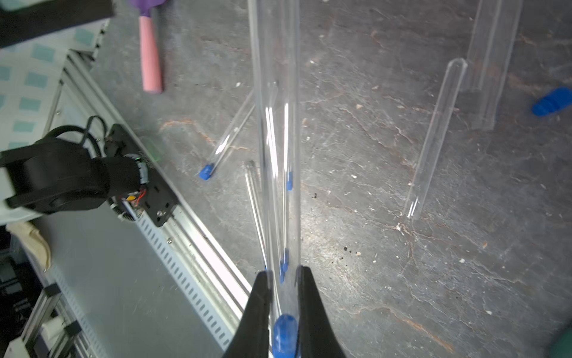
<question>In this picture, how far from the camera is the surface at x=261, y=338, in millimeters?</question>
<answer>Close to 65 mm.</answer>
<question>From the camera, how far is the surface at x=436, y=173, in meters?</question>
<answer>Depth: 0.211 m.</answer>
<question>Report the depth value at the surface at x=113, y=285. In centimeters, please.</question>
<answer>I'd say 44.6 cm.</answer>
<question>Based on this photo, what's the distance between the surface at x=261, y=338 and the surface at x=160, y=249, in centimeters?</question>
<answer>roughly 39.3 cm</answer>
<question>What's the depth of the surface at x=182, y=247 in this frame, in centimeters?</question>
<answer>It's about 35.4 cm away.</answer>
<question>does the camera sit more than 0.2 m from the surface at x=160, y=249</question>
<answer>Yes.</answer>
